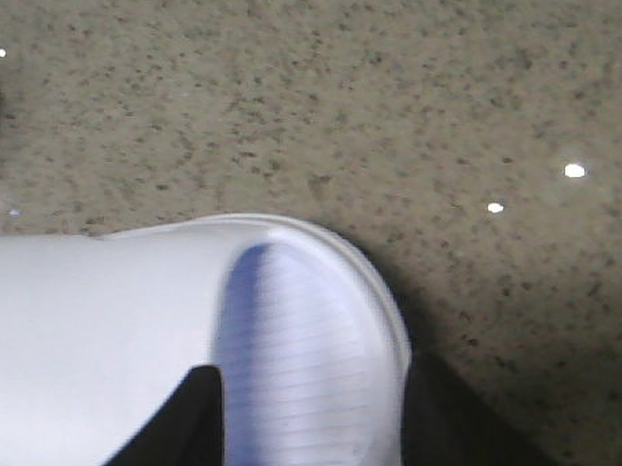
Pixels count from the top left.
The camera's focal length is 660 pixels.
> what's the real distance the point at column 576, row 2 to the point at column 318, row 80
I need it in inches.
3.5 in.
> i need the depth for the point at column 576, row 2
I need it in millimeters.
213 mm.
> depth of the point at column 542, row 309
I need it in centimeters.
18.2 cm.
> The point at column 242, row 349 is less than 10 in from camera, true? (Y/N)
Y.
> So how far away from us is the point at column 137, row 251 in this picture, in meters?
0.193 m.
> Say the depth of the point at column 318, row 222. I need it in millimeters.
219 mm.
